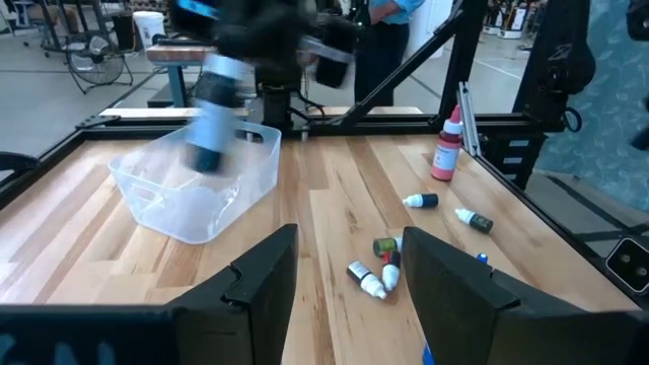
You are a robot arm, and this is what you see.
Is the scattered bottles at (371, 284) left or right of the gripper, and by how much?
0.035 m right

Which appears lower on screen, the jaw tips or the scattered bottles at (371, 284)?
The scattered bottles at (371, 284)

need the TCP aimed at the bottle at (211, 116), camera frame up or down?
Up

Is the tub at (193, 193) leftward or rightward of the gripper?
Left

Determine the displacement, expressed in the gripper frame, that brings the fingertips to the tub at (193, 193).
0.155 m left, 0.073 m down, 0.232 m forward

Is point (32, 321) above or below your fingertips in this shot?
Below

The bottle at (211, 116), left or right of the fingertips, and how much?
0.104 m left

